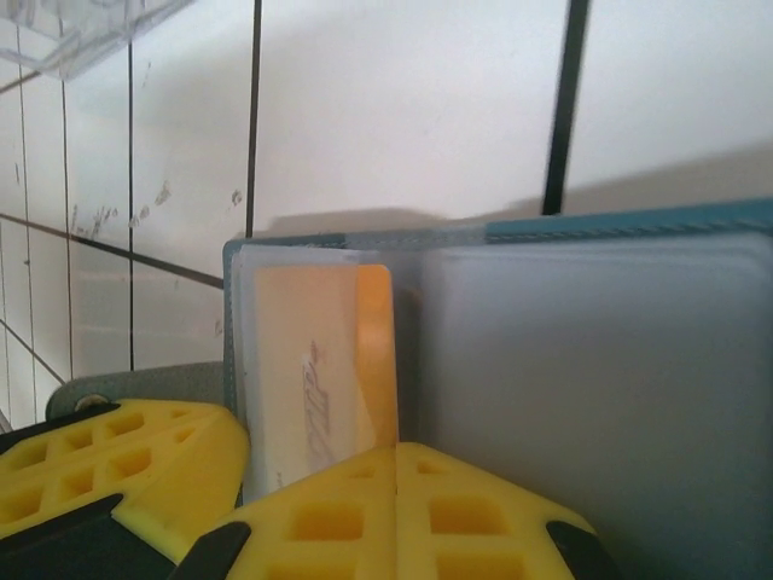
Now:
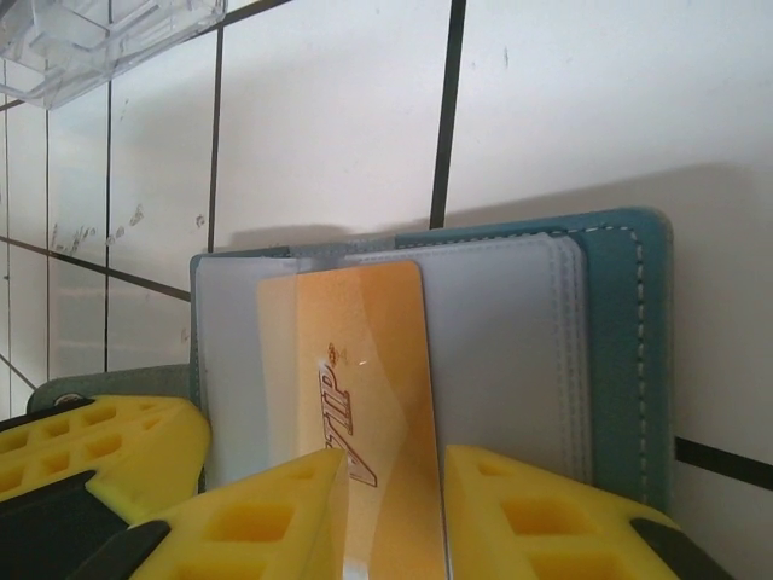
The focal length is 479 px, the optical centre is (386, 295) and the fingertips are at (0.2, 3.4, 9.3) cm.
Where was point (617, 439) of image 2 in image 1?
out of view
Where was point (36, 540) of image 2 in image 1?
[62, 573]
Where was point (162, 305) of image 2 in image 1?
[193, 291]
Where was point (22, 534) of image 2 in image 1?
[44, 567]
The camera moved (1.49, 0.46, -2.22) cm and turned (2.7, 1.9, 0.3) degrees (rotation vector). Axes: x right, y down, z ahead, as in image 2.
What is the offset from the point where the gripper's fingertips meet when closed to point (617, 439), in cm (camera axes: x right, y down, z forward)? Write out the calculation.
Match in image 1: out of view, so can't triangulate
Depth by eye ≈ 7.6 cm
Right of the camera = (x − centre x) × depth / focal length = (617 − 386) × 7.6 / 479 = 3.7 cm
Down from the camera = (y − centre y) × depth / focal length = (439 − 295) × 7.6 / 479 = 2.3 cm
Offset = (right, down, depth) − fingertips = (3.7, 2.3, 7.6) − (0.2, 3.4, 9.3) = (3.5, -1.1, -1.7) cm
Would the fingertips close on that exact spot? maybe
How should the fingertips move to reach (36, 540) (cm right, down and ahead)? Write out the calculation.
Match in image 1: (62, 573)
Lens distortion: small
Without the rotation = (62, 573) rotated by (-2.7, -1.9, -0.3) degrees = (30, 613)
Parallax in y = 613 − 540 = 73 px
Pixels from centre = 613 − 295 = 318 px
Depth = (focal length × move down − pixels from centre × move ahead) / parallax = (479 × 0.46 − 318 × (-2.22)) / 73 = (220.34 − (-705.96)) / 73 = 926.3 / 73 = 12.7 cm
Right of the camera ≈ -9.4 cm
Down from the camera ≈ 6.6 cm
Offset = (right, down, depth) − fingertips = (-9.4, 6.6, 12.7) − (0.2, 3.4, 9.3) = (-9.6, 3.2, 3.4) cm
Would the fingertips close on that exact spot? no
